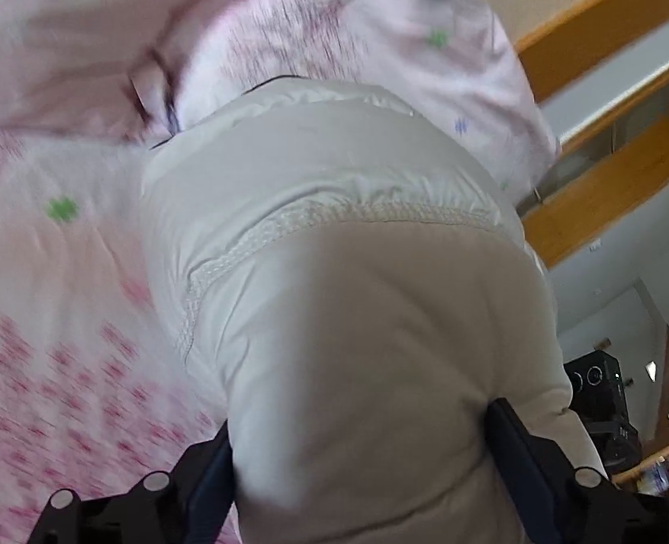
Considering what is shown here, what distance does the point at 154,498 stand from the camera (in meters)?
0.06

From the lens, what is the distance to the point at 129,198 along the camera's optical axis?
0.24 meters

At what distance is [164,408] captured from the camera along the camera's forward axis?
0.17 m

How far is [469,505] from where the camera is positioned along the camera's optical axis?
82 millimetres

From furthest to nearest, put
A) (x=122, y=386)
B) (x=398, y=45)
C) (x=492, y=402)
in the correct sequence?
1. (x=398, y=45)
2. (x=122, y=386)
3. (x=492, y=402)

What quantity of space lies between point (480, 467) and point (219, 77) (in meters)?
0.32

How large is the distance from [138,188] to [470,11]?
33.7 centimetres

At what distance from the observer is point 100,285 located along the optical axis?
18.5 cm

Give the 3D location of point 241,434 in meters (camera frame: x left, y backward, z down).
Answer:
(0.026, -0.090, 0.043)

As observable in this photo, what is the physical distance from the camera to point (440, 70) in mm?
321

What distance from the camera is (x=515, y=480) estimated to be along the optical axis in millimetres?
77

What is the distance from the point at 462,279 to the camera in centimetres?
11.0

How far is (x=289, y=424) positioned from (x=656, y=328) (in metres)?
4.83

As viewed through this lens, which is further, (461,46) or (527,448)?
(461,46)

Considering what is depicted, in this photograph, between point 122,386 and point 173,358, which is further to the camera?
point 173,358

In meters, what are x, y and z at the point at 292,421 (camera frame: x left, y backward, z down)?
(0.011, -0.085, 0.037)

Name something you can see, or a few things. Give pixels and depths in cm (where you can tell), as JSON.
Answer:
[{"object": "pale beige puffy jacket", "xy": [351, 295], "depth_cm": 9.8}, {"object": "pink floral bedsheet", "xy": [8, 307]}, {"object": "wood-framed wall niche", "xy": [642, 140], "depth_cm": 122.2}]

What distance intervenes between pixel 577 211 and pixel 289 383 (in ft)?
5.96
